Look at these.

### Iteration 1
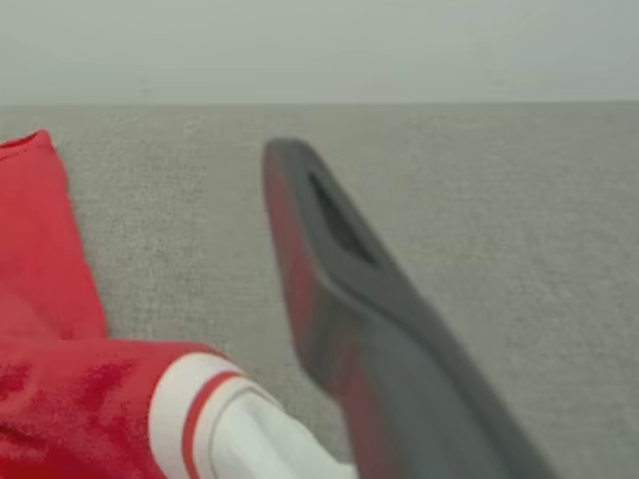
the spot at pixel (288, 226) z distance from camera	9.6 cm
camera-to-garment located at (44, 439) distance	21.6 cm

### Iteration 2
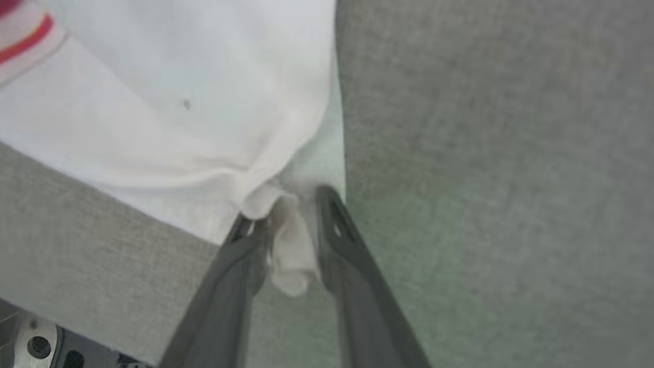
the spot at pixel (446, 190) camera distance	11.5 cm
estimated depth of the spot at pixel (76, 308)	11.9 cm
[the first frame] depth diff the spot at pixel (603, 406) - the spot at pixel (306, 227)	20.1 cm
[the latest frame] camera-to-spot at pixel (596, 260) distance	12.3 cm
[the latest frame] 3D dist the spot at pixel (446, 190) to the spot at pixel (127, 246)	11.7 cm
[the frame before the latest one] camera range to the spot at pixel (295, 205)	9.5 cm
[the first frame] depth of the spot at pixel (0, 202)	35.2 cm
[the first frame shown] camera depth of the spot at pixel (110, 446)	21.4 cm
